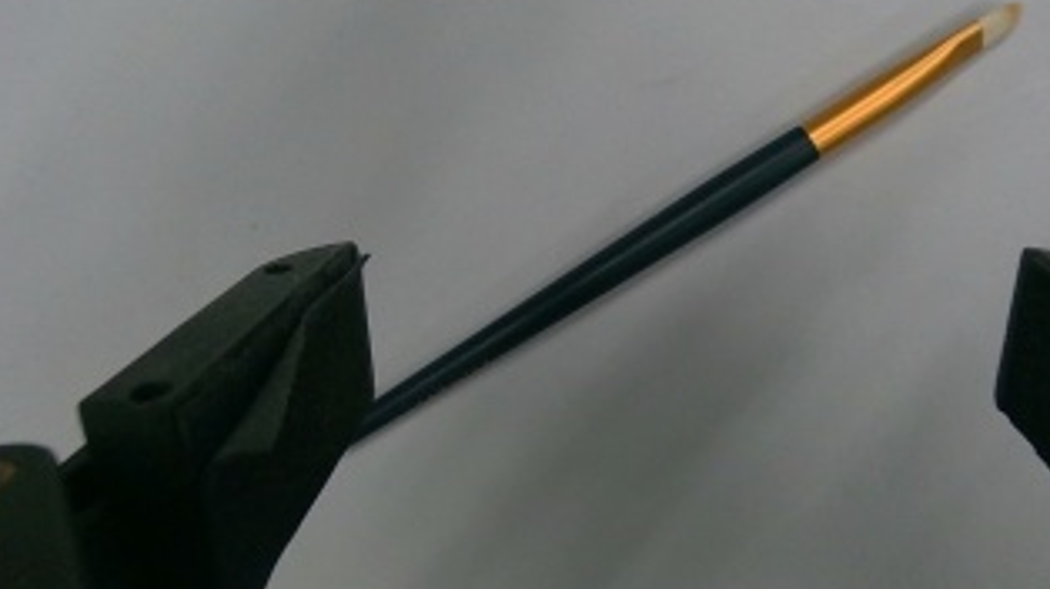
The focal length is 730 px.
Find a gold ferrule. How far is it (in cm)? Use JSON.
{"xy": [917, 71], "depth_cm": 13.1}
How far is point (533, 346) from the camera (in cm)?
14.2
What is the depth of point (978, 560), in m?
0.142
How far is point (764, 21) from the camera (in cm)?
13.5
